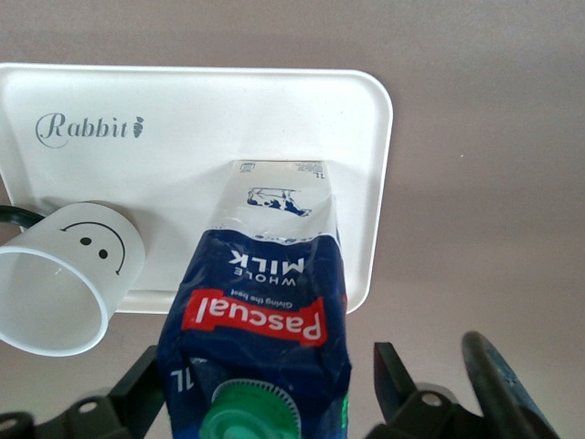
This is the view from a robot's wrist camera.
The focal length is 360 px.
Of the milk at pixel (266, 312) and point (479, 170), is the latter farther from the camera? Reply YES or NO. YES
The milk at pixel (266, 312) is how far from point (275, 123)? approx. 17.3 cm
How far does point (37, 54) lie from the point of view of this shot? approx. 25.2 cm
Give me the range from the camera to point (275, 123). approx. 27.0 cm
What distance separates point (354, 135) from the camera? approx. 27.2 cm
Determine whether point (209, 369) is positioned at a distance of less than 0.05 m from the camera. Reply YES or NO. NO
